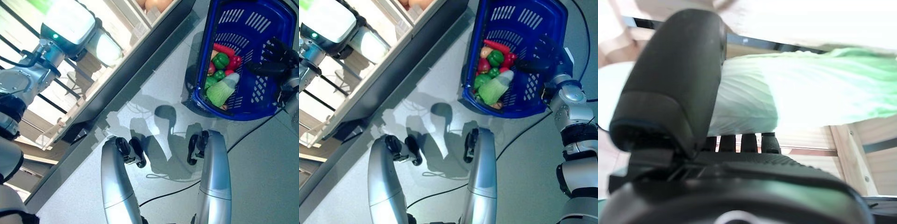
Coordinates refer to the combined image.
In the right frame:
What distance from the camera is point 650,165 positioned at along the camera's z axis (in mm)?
52

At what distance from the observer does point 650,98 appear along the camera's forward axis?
0.173 feet

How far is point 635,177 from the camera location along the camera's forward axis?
50 mm

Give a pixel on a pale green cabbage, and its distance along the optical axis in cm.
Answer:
(785,89), 10.0 cm

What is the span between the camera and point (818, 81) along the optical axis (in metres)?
0.103
